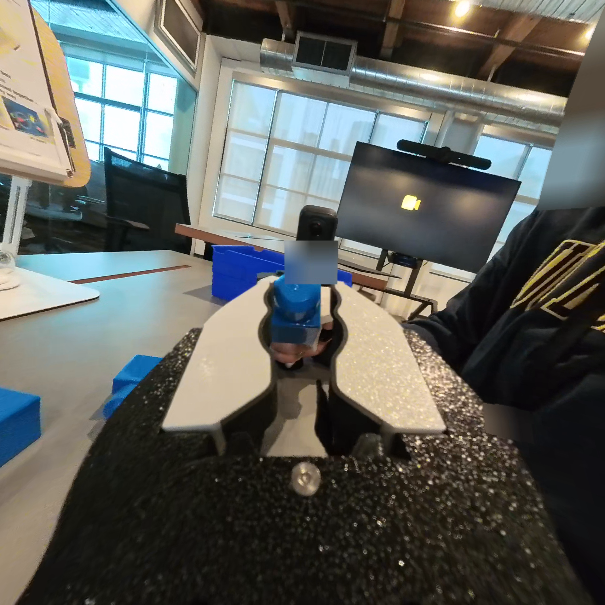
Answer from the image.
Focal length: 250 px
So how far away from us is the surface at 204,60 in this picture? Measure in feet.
Approximately 11.3 ft.
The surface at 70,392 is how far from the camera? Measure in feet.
The depth is 0.7 ft.
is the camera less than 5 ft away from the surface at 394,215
nope
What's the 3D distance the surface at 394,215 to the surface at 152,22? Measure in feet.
Estimated: 10.8 ft.
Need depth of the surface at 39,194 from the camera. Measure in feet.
I'd say 8.6 ft.
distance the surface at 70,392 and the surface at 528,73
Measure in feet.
My estimate is 15.6 ft.
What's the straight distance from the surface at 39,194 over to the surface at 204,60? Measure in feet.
About 8.9 ft.
